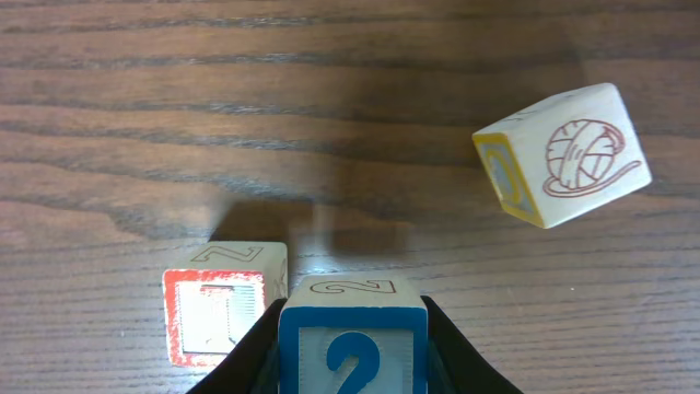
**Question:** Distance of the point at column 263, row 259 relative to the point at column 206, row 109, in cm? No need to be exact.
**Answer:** 6 cm

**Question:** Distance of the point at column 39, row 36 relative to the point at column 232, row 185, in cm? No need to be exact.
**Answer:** 8 cm

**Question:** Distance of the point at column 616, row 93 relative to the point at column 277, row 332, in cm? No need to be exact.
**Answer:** 10 cm

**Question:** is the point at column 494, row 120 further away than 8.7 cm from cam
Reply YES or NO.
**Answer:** YES

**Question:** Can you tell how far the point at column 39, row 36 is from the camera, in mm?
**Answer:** 122 mm

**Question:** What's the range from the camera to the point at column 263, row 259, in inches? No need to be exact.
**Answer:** 4 in

